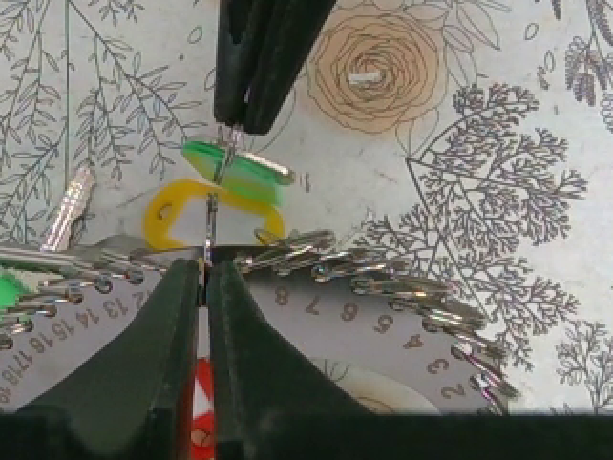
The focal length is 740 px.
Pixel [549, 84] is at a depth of 21.6 centimetres.
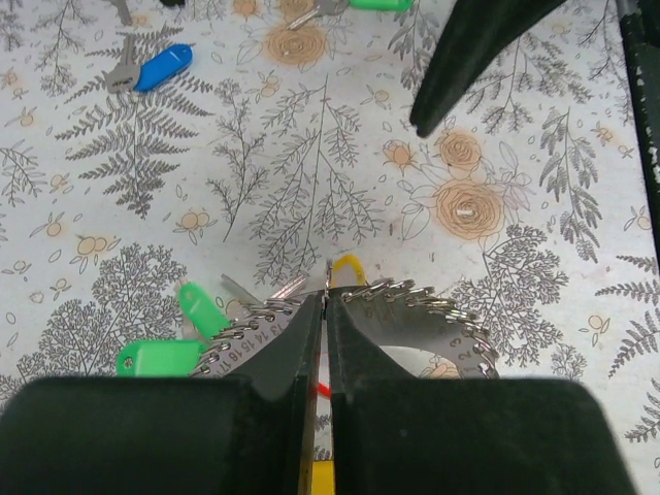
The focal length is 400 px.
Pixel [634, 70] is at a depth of 27.8 centimetres.
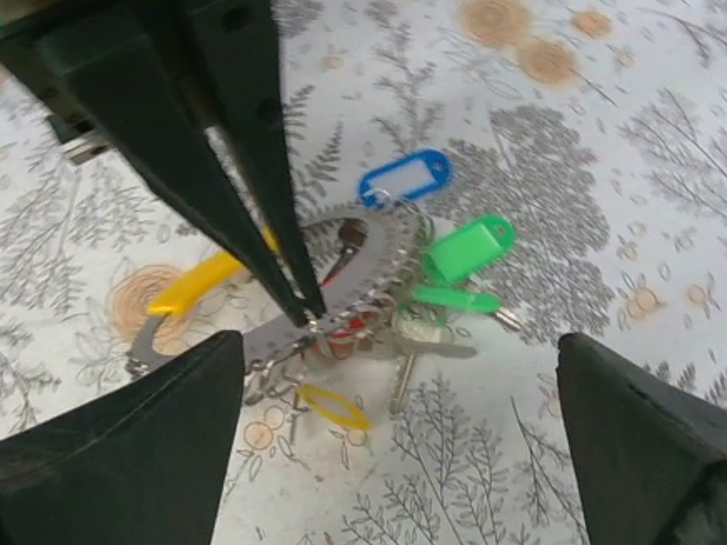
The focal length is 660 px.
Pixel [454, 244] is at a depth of 30.6 centimetres.
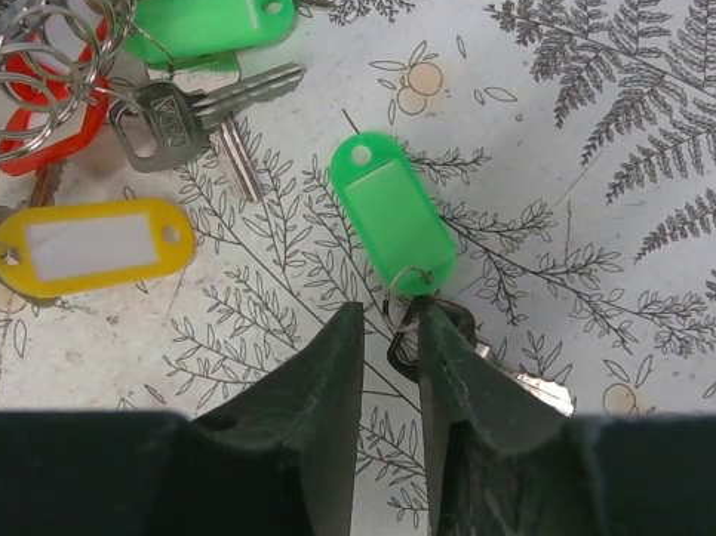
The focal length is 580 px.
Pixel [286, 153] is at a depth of 16.6 centimetres.
